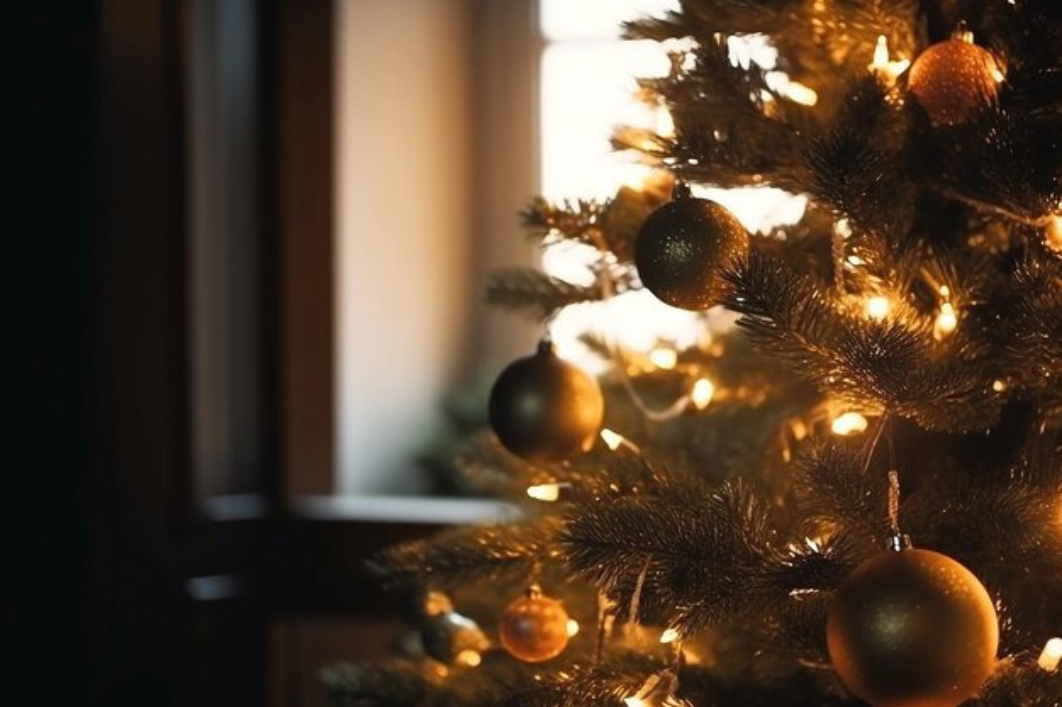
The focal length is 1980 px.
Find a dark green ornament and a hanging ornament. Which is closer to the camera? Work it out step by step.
Dark green ornament: at (545, 407), depth ≈ 119.4 cm
Hanging ornament: at (687, 250), depth ≈ 106.7 cm
Depths: 106.7 < 119.4
Closer to the camera: hanging ornament
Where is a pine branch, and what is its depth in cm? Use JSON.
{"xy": [857, 351], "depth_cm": 100.5}
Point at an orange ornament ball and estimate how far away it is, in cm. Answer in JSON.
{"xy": [954, 80], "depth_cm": 105.4}
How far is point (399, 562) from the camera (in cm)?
121.7
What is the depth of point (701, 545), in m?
1.015
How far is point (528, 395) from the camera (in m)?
1.198
